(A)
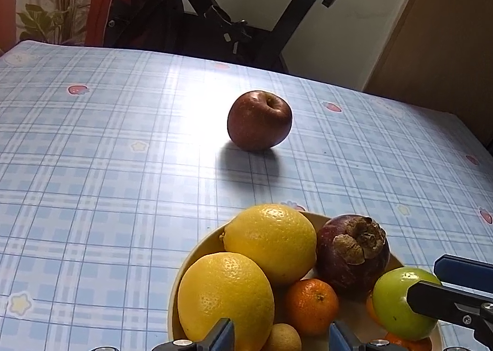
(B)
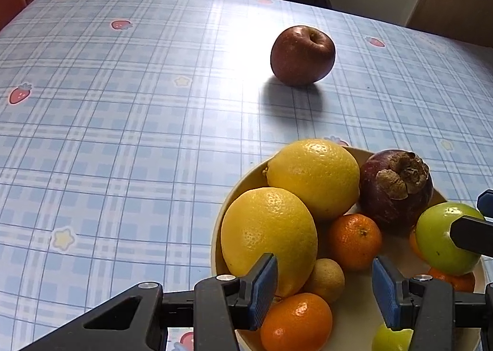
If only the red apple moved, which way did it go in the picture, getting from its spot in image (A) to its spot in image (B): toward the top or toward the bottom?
toward the top
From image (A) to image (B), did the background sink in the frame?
no
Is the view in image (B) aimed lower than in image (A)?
yes
